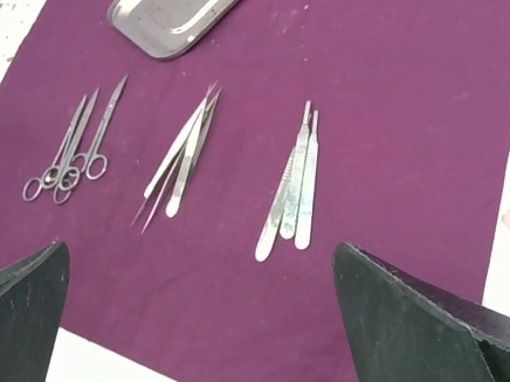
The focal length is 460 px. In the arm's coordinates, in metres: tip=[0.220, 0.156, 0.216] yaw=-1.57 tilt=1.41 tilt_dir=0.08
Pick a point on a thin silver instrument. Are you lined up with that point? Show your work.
Thin silver instrument: pixel (303, 234)
Spot straight below the gripper: (336, 359)
Offset right in the image ≈ -0.012 m
Offset up in the image ≈ 0.094 m
Image right, in the arm's axes = (cos(yaw), sin(yaw)) = (cos(-1.57), sin(-1.57)) = (0.001, -1.000)
Image up, in the arm's axes = (-sin(yaw), cos(yaw)) = (1.000, 0.001)
Move = offset right × image right + offset up × image up = -0.012 × (0.001, -1.000) + 0.094 × (1.000, 0.001) = (0.094, 0.012) m
Goal = tip + move = (0.220, 0.156) + (0.094, 0.012) = (0.314, 0.168) m
Length of the move = √(0.094² + 0.012²) = 0.095 m
Lined up (within 0.02 m)? 0.095 ≥ 0.02, so no
